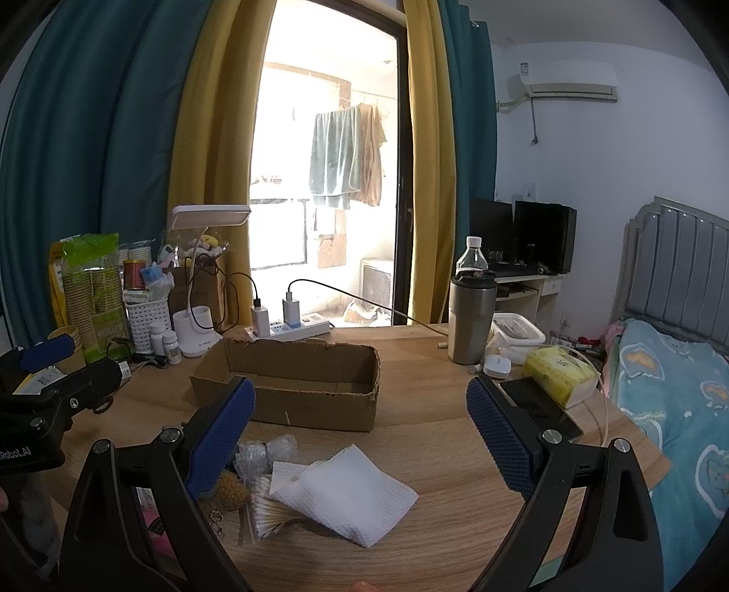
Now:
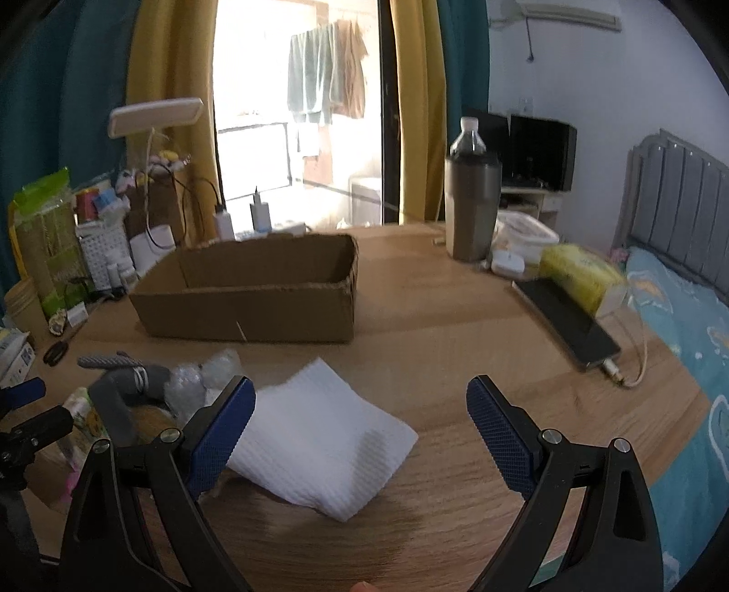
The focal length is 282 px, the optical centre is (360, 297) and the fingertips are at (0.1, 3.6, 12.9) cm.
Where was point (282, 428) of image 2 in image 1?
[328, 487]
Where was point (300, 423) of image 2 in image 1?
[341, 485]
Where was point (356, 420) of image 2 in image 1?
[376, 484]
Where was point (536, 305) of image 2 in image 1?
[515, 403]
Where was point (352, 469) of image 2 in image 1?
[374, 514]
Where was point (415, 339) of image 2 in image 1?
[418, 431]
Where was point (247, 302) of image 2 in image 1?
[295, 399]
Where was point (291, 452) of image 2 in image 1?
[337, 502]
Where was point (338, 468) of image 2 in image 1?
[364, 514]
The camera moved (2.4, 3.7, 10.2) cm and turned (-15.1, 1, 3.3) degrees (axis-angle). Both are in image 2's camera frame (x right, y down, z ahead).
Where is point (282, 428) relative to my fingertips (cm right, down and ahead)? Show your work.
In image 1: (328, 487)
Lens distortion: too large to triangulate
Estimated depth: about 14.8 cm
Right of the camera: about -4.5 cm
Down from the camera: about 7.7 cm
From the fingertips = (right, down, depth) - fingertips = (-4.5, 7.7, 14.8) - (0.1, 3.6, 12.9) = (-4.6, 4.1, 1.9) cm
If I closed now, would that point be between the fingertips? no
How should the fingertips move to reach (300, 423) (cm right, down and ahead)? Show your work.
In image 1: (341, 485)
Lens distortion: too large to triangulate
Estimated depth: about 15.6 cm
Right of the camera: about -3.7 cm
Down from the camera: about 7.6 cm
From the fingertips = (right, down, depth) - fingertips = (-3.7, 7.6, 15.6) - (0.1, 3.6, 12.9) = (-3.8, 4.0, 2.7) cm
If I closed now, would that point be between the fingertips? no
